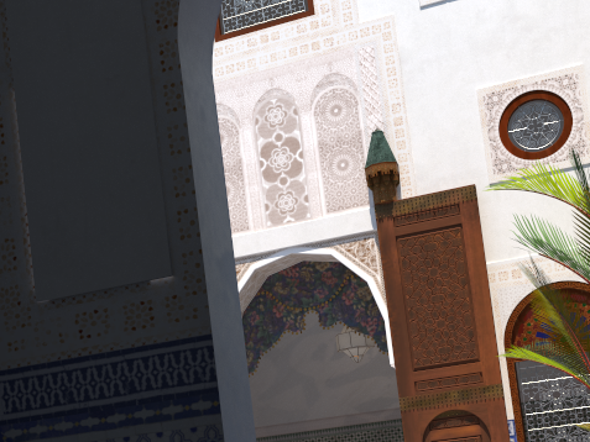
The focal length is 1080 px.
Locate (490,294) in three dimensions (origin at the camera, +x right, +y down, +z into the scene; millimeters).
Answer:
(1086, 420, 6220)

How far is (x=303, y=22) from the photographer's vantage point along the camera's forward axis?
6905mm

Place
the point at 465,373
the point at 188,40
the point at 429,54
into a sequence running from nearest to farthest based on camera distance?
the point at 188,40 < the point at 465,373 < the point at 429,54

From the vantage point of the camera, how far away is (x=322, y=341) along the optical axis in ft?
29.0

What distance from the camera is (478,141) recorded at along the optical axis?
21.2 feet

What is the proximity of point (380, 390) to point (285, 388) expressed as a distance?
0.79 m

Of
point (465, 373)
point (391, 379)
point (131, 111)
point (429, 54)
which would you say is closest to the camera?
point (131, 111)

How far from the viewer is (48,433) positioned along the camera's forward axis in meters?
1.79

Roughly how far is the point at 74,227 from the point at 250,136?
5.04 meters

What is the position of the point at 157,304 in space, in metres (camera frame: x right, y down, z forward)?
(-0.23, 0.14, 1.78)

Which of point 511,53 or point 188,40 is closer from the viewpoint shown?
point 188,40

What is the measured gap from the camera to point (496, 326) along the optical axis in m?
6.20

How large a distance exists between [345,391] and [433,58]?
3.10 metres

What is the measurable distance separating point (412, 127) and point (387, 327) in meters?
1.17

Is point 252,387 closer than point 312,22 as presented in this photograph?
No

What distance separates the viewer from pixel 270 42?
694 cm

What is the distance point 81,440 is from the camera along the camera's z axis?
177cm

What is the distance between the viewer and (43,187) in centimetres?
188

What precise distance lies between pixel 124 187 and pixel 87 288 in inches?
7.1

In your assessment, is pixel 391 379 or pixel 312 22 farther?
pixel 391 379

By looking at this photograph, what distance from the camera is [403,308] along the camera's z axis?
630 centimetres

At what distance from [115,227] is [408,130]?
16.0 ft

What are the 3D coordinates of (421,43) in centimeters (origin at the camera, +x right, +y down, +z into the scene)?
(71, -100, 667)
